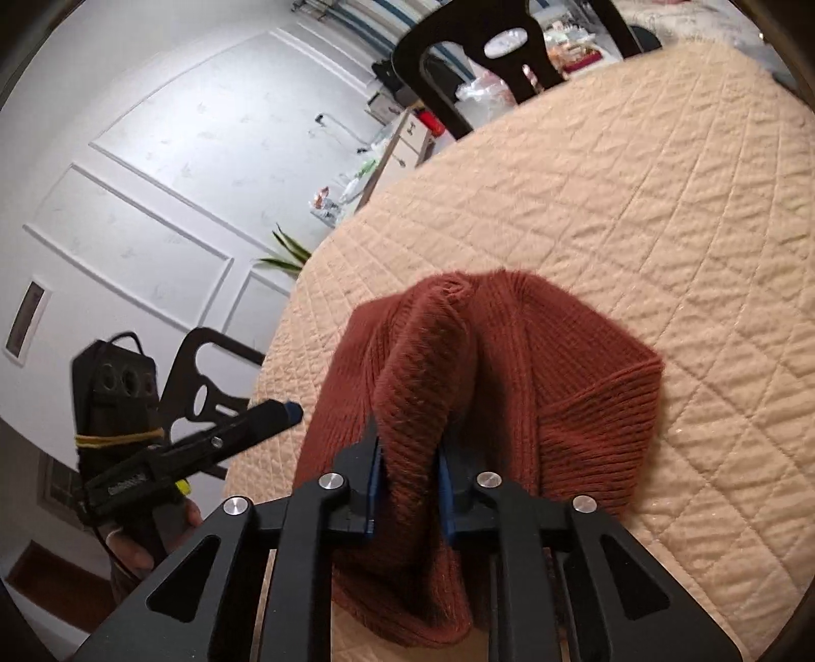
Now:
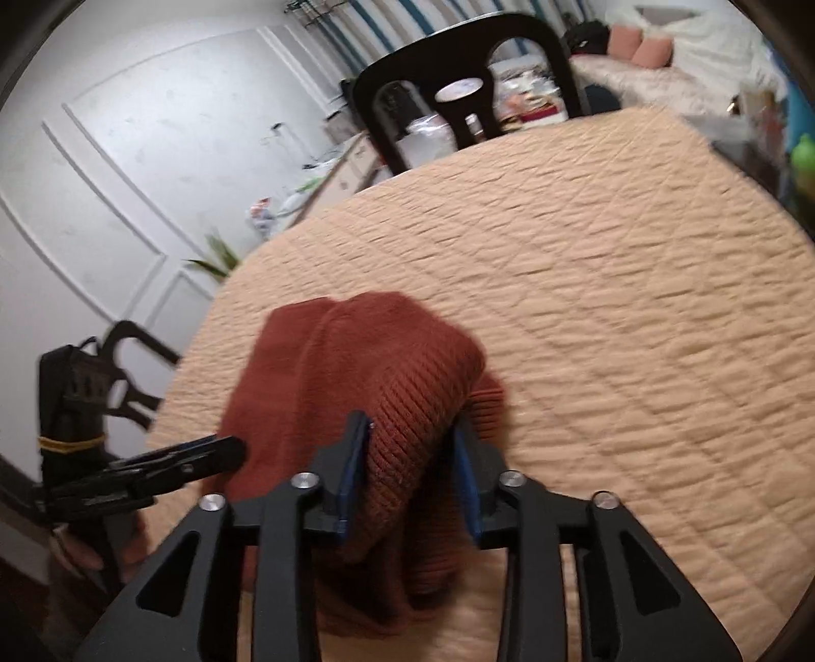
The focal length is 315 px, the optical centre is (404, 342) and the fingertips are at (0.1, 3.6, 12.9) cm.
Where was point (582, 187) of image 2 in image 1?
[673, 124]
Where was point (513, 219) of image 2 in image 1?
[614, 164]
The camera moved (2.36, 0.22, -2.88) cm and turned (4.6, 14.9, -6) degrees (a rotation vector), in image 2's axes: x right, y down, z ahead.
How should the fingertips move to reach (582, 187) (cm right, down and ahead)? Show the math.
Match in image 1: (673, 124)
Lens distortion: too large to triangulate
Depth ≈ 20.7 cm
Right of the camera ≈ 14.7 cm
Down from the camera ≈ -12.9 cm
Offset = (right, down, depth) - fingertips = (14.7, -12.9, 20.7) - (0.1, 3.6, 12.9) = (14.6, -16.5, 7.8) cm
Between the fingers? no
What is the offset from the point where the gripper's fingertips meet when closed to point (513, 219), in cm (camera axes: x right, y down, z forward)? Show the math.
Match in image 1: (614, 164)
Lens distortion: too large to triangulate
Depth ≈ 22.7 cm
Right of the camera ≈ 8.7 cm
Down from the camera ≈ -9.8 cm
Offset = (right, down, depth) - fingertips = (8.7, -9.8, 22.7) - (0.1, 3.6, 12.9) = (8.6, -13.4, 9.8) cm
Between the fingers? no
